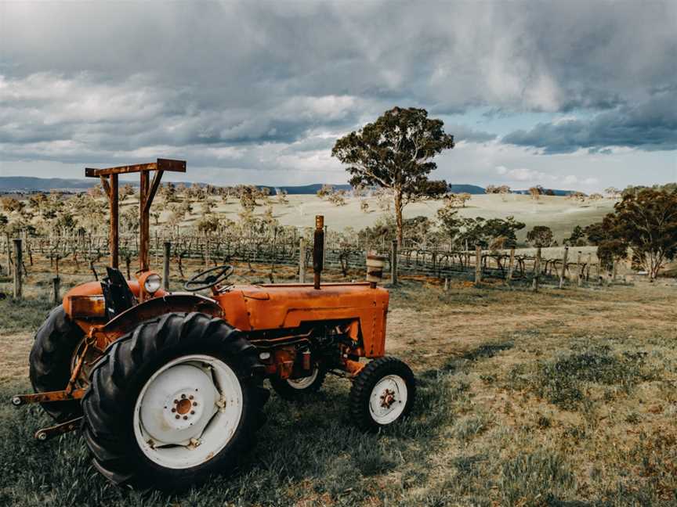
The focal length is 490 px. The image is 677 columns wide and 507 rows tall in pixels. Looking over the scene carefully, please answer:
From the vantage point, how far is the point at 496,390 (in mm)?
5227

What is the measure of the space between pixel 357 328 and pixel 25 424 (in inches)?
114

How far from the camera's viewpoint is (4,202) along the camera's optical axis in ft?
192

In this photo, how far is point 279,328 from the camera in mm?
4031

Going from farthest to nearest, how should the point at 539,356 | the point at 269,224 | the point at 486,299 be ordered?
the point at 269,224, the point at 486,299, the point at 539,356

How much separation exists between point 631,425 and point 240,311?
353cm

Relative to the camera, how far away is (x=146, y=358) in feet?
9.48

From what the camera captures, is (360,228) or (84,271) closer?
(84,271)

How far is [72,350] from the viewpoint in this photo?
12.8 ft

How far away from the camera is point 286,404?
482 cm

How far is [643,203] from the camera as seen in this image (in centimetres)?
2828

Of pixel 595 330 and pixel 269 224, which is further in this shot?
pixel 269 224

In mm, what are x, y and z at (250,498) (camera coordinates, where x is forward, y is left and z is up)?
(3096, 557, -1552)

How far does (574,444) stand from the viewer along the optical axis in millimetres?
4000

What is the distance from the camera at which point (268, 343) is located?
4035 millimetres

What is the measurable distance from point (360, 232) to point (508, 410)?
35.6m

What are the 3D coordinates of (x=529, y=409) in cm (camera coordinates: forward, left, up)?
(468, -182, -149)

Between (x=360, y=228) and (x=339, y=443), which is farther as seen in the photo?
(x=360, y=228)

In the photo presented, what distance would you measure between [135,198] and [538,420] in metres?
79.1

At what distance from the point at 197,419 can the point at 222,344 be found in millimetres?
543

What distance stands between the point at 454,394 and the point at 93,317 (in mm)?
3515

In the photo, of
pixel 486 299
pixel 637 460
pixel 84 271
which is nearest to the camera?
pixel 637 460

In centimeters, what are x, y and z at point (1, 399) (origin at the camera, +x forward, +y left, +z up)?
(474, 326, -141)
